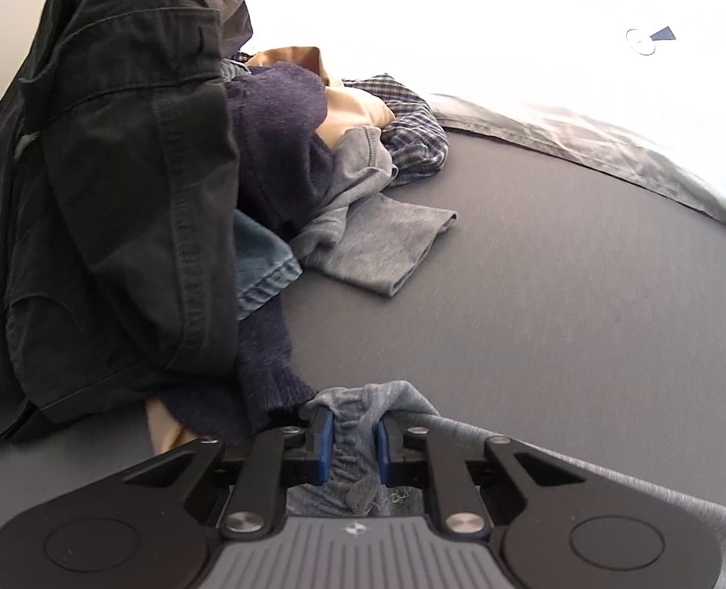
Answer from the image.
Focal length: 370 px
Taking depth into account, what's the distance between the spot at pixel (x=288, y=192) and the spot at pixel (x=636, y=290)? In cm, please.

Approx. 24.8 cm

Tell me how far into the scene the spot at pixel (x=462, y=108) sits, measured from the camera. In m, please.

Approx. 0.408 m

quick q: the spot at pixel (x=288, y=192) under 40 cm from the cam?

Yes

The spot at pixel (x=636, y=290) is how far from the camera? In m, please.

Approx. 0.199 m

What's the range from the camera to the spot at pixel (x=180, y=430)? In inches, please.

Approx. 7.3 in

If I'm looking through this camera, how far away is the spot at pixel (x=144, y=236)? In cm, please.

Approx. 16.3 cm

